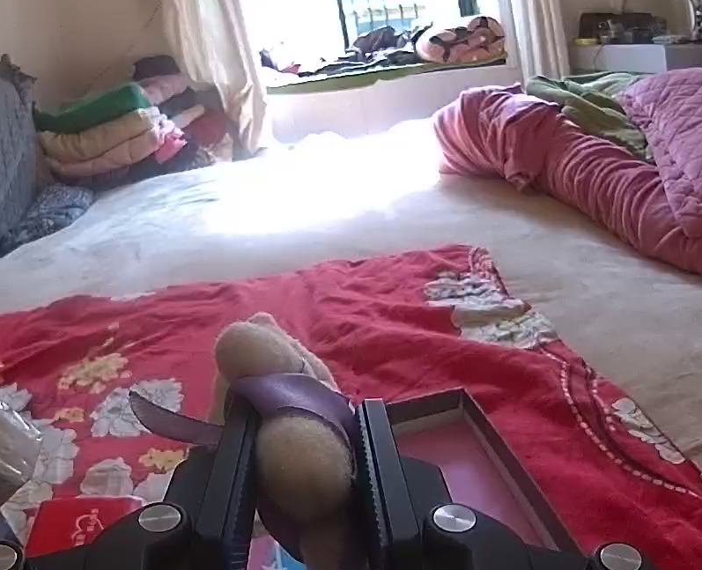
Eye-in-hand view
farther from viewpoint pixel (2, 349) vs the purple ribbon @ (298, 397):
pixel (2, 349)
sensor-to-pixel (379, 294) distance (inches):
27.1
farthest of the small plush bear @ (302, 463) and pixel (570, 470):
pixel (570, 470)
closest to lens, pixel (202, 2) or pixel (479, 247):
pixel (479, 247)
